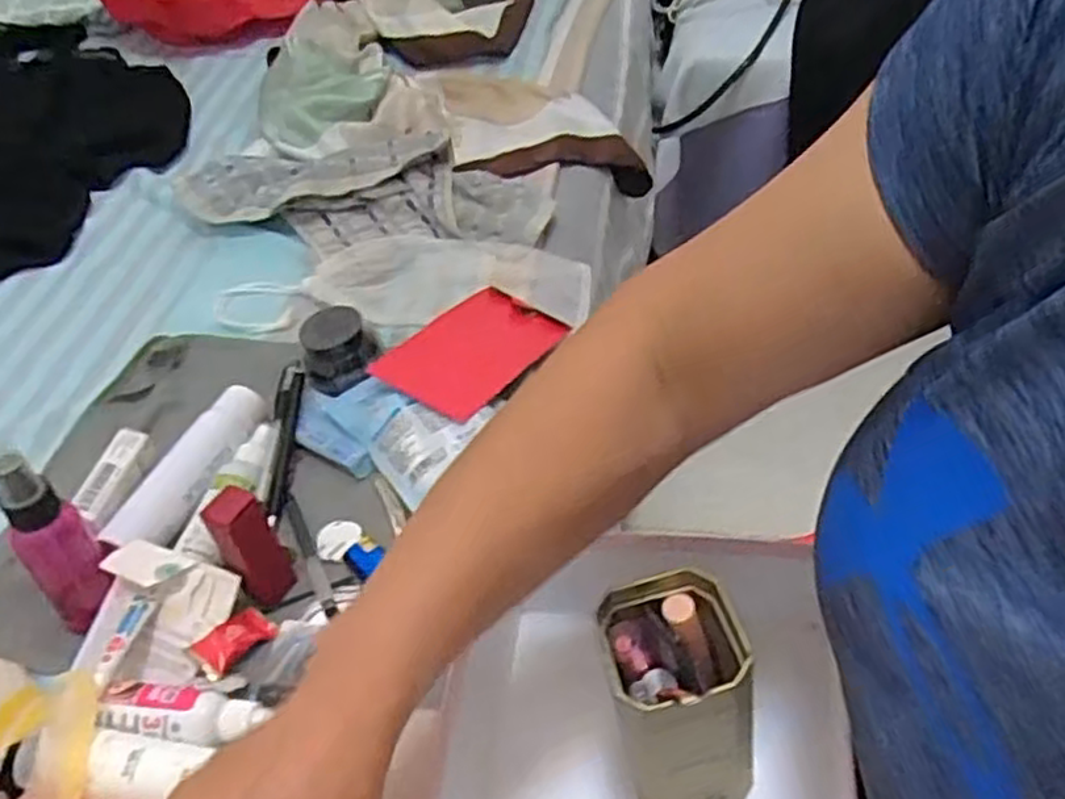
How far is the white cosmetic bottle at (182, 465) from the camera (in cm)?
59.7
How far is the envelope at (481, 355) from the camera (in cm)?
66.6
